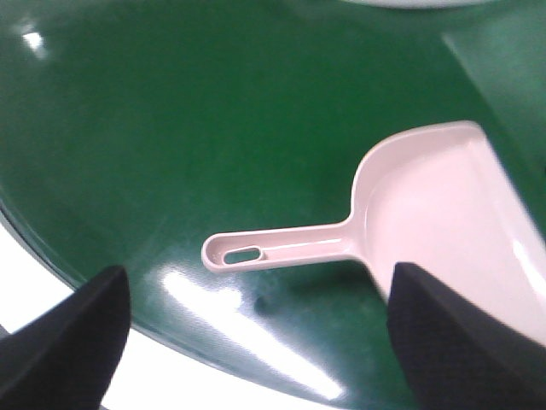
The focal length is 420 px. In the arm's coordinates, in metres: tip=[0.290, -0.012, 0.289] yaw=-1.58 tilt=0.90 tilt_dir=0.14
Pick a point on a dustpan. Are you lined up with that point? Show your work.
Dustpan: pixel (426, 214)
Going straight down, the gripper lands at: (311, 377)
Offset right in the picture ~ 0.119 m
Offset up in the picture ~ 0.142 m
Picture right, in the arm's axes = (cos(yaw), sin(yaw)) = (cos(-1.58), sin(-1.58)) = (-0.009, -1.000)
Picture up, in the arm's axes = (-sin(yaw), cos(yaw)) = (1.000, -0.009)
Move = offset right * picture right + offset up * picture up = 0.119 * (-0.009, -1.000) + 0.142 * (1.000, -0.009) = (0.141, -0.120) m
Target = tip + move = (0.290, -0.012) + (0.141, -0.120) = (0.431, -0.132) m
Length of the move = sqrt(0.141**2 + (-0.120)**2) = 0.185 m
Lined up (within 0.02 m)? 0.185 >= 0.02, so no
